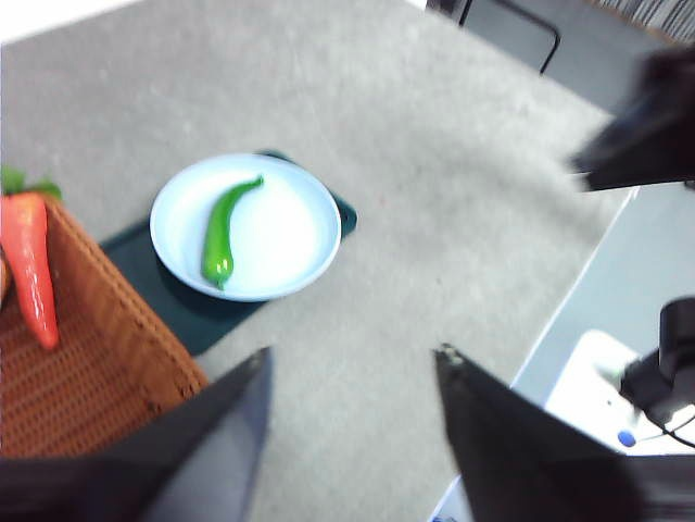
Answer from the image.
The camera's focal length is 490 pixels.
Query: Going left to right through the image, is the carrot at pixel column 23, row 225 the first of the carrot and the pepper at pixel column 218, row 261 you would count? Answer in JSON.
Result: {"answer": "yes"}
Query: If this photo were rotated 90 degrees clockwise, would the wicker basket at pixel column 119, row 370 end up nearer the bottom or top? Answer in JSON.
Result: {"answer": "top"}
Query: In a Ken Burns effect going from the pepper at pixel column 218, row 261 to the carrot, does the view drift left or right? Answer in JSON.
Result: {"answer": "left"}
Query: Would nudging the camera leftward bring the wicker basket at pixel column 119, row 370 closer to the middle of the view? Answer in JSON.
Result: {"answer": "yes"}
